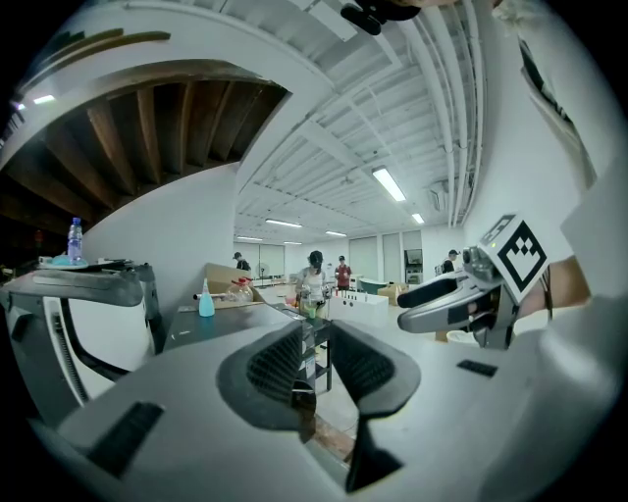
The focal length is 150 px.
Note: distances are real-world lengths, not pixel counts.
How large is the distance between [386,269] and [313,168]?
4848 millimetres

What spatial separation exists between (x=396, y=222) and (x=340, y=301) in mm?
3392

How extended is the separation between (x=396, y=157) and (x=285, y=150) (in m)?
1.577

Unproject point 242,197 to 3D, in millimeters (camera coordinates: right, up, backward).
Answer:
(-1695, 1198, -3131)

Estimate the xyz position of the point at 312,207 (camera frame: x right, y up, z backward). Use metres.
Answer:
(-0.088, 1.060, -3.667)

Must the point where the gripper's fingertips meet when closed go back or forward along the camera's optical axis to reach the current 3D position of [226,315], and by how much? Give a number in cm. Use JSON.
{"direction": "forward", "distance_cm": 59.1}

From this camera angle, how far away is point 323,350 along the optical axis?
1963 mm

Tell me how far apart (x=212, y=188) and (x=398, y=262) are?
19.701ft

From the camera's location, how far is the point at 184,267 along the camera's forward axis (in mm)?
1302

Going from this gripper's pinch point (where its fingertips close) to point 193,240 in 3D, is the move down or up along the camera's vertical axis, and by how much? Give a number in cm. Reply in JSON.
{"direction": "up", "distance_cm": 14.8}

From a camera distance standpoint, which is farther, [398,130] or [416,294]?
[398,130]

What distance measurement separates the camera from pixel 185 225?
4.331 feet

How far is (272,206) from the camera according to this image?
374.1 centimetres

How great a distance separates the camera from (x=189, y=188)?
1321 mm

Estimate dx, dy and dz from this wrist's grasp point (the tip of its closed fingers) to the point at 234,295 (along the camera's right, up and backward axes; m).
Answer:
(-0.697, -0.340, -1.014)

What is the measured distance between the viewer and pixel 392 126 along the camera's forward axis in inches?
49.29

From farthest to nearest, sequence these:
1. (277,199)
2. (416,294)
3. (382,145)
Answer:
1. (277,199)
2. (382,145)
3. (416,294)

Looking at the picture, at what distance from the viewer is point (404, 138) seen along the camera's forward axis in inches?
54.75

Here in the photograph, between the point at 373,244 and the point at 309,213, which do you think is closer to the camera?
the point at 309,213

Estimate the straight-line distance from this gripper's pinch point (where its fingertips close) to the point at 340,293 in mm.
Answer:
3739

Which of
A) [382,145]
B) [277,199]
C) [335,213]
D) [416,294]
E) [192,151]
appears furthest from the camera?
[335,213]

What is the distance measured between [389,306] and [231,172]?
5.126m

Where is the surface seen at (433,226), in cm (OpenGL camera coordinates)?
(430.2, 81.4, -458.4)

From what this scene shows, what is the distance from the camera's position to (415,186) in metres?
2.554

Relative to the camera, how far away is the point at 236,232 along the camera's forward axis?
5325 millimetres

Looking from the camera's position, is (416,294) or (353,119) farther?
(353,119)

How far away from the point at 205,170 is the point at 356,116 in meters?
1.799
